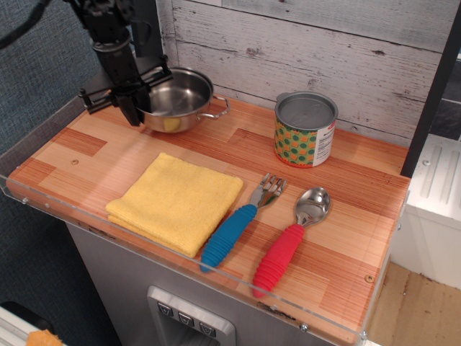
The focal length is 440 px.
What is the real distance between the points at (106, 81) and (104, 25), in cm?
6.9
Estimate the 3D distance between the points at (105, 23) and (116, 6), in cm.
2.1
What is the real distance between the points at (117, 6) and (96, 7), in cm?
2.3
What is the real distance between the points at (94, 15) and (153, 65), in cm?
8.7
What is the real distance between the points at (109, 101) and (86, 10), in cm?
10.2
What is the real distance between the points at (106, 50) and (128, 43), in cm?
2.3
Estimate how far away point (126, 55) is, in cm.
44.3
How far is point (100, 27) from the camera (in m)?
0.412
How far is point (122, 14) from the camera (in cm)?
40.9
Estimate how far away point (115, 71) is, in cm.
44.8
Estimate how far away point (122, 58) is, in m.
0.442
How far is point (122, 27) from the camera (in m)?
0.427
